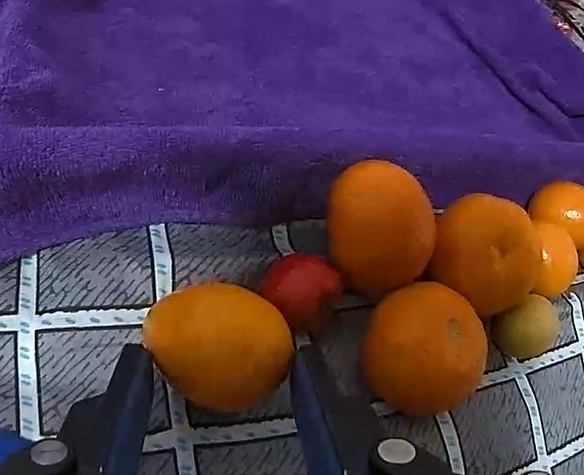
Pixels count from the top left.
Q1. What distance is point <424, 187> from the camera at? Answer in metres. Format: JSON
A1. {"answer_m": 0.179}

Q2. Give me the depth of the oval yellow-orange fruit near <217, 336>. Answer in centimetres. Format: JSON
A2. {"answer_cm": 10.6}

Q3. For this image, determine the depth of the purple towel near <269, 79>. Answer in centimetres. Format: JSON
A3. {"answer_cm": 21.0}

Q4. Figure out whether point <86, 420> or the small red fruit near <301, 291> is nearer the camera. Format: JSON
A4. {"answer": "point <86, 420>"}

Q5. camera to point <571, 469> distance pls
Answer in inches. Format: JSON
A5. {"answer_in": 6.1}

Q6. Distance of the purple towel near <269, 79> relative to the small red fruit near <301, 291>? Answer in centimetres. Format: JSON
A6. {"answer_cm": 11.0}

